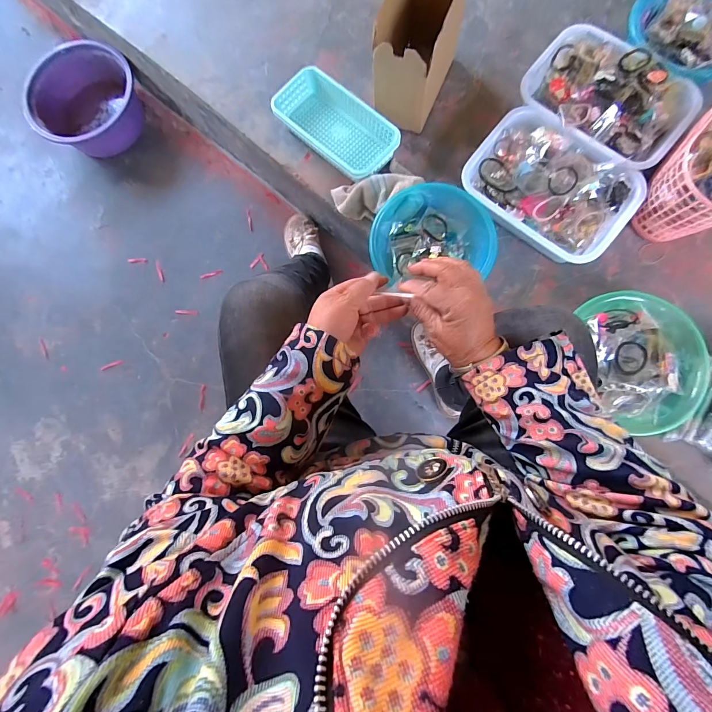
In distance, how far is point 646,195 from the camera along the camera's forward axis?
62.9cm

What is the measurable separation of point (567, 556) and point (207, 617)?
176 mm

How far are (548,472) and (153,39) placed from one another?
3.870ft

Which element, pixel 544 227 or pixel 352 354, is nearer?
pixel 352 354

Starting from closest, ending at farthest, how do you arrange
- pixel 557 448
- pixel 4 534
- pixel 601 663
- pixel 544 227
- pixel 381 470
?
pixel 601 663
pixel 381 470
pixel 557 448
pixel 544 227
pixel 4 534

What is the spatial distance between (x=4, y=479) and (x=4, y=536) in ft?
0.451

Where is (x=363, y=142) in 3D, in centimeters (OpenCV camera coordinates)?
(1.5, -43.7, 71.8)

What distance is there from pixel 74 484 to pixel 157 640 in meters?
0.962

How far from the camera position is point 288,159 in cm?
75.4

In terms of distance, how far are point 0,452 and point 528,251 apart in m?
1.353

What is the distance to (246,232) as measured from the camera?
93.1 centimetres

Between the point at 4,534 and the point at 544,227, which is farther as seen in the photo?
the point at 4,534

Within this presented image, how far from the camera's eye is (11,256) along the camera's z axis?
3.134 feet

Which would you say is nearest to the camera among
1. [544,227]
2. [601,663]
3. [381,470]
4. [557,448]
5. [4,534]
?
[601,663]

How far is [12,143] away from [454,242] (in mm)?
1284

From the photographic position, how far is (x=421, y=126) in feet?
2.394

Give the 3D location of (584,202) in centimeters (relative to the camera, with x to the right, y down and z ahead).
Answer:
(41.8, -28.1, 64.1)

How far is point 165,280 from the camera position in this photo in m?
0.923

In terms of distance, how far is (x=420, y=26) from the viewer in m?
0.696

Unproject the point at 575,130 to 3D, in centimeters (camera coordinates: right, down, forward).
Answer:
(40.4, -41.4, 64.2)

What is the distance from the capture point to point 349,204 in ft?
2.315

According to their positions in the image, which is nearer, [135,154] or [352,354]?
[352,354]

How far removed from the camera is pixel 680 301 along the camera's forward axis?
68.5 cm
